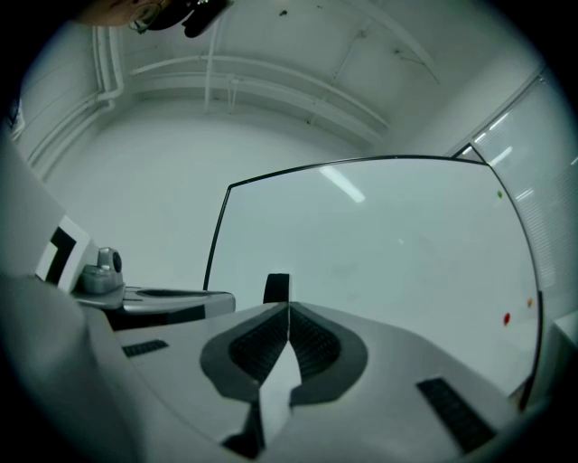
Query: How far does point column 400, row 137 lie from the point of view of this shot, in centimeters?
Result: 136.0 centimeters
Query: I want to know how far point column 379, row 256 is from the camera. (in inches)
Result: 10.4 inches
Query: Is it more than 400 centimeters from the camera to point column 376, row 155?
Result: no
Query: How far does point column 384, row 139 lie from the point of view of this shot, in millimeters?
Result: 1622 millimeters
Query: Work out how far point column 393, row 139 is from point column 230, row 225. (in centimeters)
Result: 240.3 centimeters
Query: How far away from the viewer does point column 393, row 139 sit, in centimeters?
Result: 147.4 centimeters
